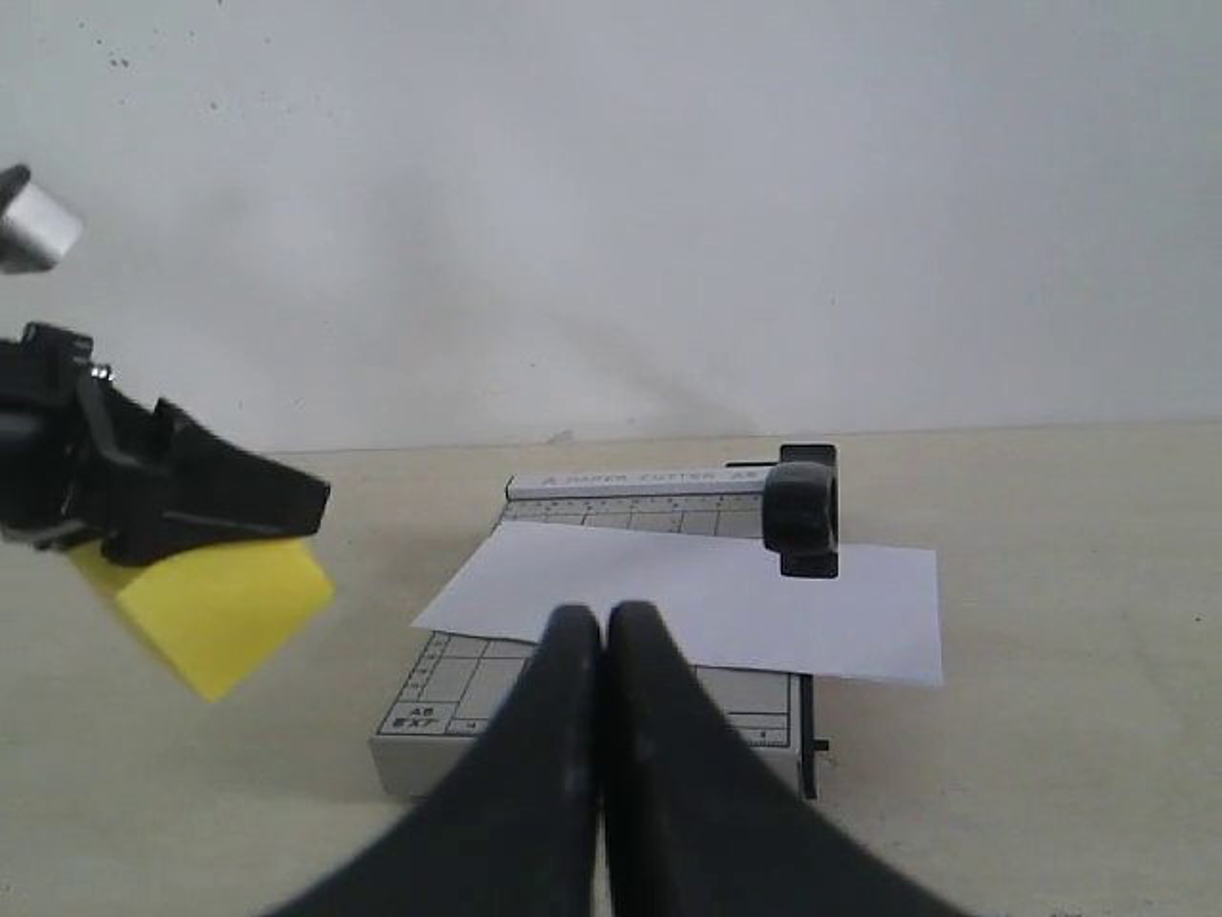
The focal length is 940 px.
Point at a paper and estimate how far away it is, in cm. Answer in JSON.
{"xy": [863, 621], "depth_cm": 42.0}
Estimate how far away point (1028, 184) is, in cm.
59.2
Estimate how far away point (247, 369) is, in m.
0.770
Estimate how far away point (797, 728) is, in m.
0.368
